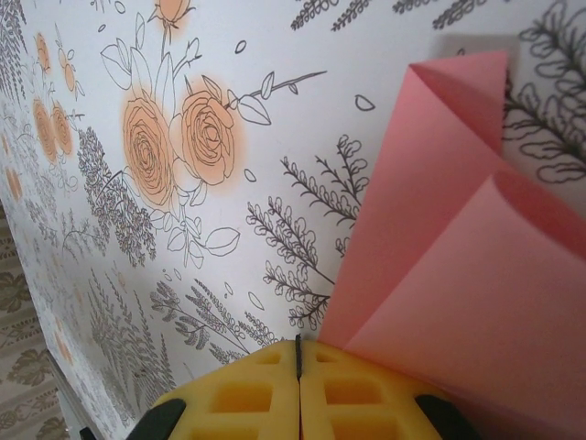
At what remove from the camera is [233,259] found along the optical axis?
0.351 feet

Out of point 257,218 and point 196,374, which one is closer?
point 257,218

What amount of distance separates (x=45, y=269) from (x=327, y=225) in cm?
40.5

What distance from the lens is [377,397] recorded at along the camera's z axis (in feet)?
0.23

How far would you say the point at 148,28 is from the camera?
108 millimetres

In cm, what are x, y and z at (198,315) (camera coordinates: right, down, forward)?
(-3.7, 3.6, 13.4)

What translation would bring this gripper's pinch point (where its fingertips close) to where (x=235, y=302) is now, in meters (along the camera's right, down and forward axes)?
(-0.020, -0.009, 0.019)

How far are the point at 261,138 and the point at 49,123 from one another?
193mm

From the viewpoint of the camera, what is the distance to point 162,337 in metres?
0.17

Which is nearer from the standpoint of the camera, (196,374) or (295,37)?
(295,37)

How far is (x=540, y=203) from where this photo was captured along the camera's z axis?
4.9cm

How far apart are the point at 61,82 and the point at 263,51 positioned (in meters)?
0.15

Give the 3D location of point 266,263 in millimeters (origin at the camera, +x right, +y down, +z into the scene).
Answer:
(-8, 12, 95)

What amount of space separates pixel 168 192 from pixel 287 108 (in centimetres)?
6.6

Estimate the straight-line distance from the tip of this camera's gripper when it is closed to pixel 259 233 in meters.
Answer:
0.03

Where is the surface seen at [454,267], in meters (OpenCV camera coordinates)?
(0.027, 0.008, 0.060)

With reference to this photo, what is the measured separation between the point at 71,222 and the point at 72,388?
0.35 metres

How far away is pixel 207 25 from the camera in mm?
88

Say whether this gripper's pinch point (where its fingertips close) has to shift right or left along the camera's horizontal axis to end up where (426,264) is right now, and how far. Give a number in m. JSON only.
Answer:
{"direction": "right", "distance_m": 0.022}

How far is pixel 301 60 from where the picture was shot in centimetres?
7.1

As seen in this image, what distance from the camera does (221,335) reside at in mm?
126

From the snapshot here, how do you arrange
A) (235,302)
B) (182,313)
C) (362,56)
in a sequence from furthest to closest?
(182,313)
(235,302)
(362,56)

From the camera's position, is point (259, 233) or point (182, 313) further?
point (182, 313)

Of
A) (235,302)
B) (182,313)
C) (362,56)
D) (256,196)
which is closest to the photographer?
(362,56)

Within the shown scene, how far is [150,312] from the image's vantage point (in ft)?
0.56

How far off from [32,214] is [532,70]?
1.348 ft

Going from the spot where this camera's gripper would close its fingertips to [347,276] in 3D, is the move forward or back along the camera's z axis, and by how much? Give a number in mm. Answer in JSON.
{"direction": "back", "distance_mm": 17}
